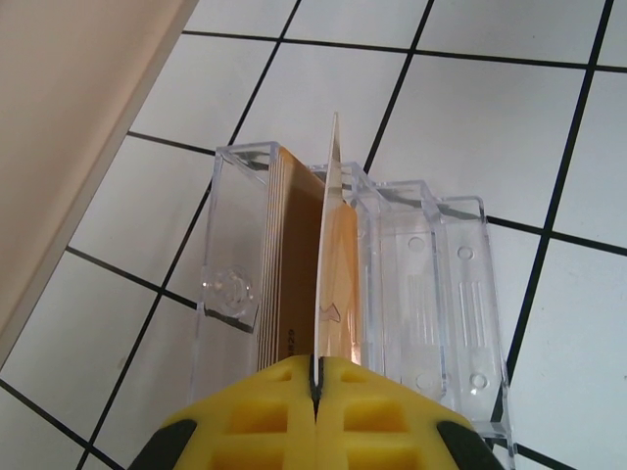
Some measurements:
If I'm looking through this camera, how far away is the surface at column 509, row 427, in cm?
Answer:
Approx. 16.8 cm
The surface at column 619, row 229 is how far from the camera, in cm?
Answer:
Approx. 18.0 cm
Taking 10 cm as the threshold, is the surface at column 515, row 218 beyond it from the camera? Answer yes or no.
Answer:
Yes
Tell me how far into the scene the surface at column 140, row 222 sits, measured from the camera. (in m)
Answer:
Approx. 0.272 m
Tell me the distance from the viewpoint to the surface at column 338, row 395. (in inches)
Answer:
Approx. 2.8 in
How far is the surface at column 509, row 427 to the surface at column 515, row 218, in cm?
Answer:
Approx. 9.8 cm
